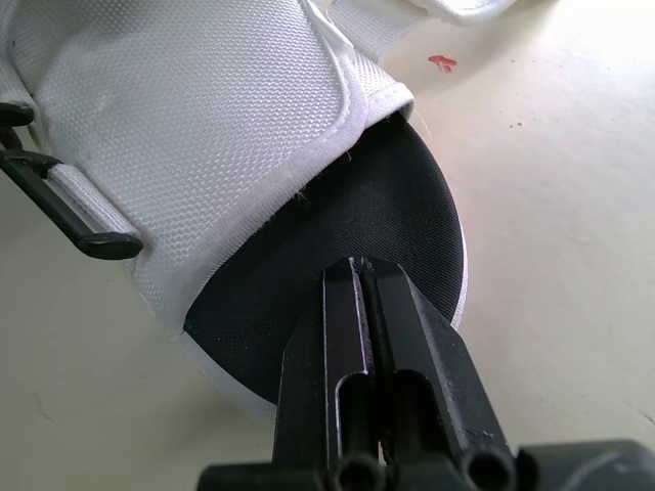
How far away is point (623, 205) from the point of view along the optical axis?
135 mm

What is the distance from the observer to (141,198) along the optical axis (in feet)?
0.300

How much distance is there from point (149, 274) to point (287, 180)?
0.038 metres

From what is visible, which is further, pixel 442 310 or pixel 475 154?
pixel 475 154

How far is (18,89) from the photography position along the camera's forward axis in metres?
0.103

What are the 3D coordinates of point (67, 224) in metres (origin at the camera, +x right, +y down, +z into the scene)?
(-0.056, -0.005, 0.083)

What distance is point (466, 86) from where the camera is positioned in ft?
0.532

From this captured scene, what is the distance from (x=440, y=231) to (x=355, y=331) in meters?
0.056

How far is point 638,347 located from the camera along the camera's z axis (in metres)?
0.114

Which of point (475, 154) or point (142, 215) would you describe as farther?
point (475, 154)

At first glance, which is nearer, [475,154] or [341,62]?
[341,62]

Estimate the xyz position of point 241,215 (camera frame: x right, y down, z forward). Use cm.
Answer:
(-1.9, -0.7, 8.7)

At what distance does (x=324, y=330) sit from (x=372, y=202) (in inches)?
2.16

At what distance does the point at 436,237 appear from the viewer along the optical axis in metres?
0.112

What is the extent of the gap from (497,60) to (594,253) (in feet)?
0.295

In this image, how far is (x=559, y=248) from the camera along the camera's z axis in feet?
0.426

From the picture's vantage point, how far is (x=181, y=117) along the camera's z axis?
0.315ft

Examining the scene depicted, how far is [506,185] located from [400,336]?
98 mm

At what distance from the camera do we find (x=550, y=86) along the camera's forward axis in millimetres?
159

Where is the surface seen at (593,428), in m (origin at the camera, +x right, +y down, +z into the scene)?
(0.070, 0.049, 0.106)

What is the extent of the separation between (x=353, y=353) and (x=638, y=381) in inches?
3.82
